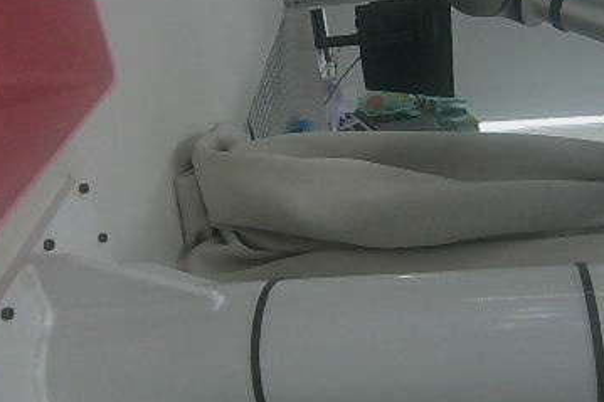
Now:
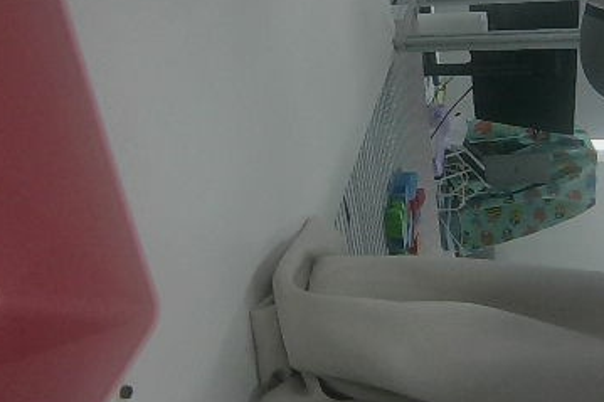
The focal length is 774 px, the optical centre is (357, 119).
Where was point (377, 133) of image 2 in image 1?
[274, 75]
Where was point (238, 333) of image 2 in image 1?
[164, 193]
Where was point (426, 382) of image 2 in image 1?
[324, 219]
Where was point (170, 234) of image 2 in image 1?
hidden
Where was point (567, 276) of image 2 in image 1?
[434, 137]
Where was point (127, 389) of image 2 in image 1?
[85, 186]
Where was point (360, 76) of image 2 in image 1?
[256, 18]
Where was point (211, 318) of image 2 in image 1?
[142, 169]
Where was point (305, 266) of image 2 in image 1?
[218, 150]
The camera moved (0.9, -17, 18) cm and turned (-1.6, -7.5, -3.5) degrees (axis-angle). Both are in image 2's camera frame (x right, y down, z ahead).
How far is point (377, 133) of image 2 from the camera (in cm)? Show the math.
In image 1: (274, 75)
Lens distortion: small
Without the rotation = (274, 75) rotated by (1.6, 7.5, 3.5) degrees = (379, 52)
Shift in y = 52 - 133 = -81 px
Pixels from centre = 52 - 119 = -67 px
Depth = (focal length * move down - pixels from centre * move ahead) / shift = (774 * (-17) - (-67) * 18) / (-81) = (-13158 - (-1206)) / (-81) = -11952 / (-81) = 147.6 cm
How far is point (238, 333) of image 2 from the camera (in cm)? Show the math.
In image 1: (164, 193)
Lens distortion: small
Without the rotation = (164, 193) rotated by (1.6, 7.5, 3.5) degrees = (266, 161)
Shift in y = 161 - 333 = -172 px
Pixels from centre = 161 - 119 = 42 px
Depth = (focal length * move down - pixels from centre * move ahead) / shift = (774 * (-17) - 42 * 18) / (-172) = (-13158 - 756) / (-172) = -13914 / (-172) = 80.9 cm
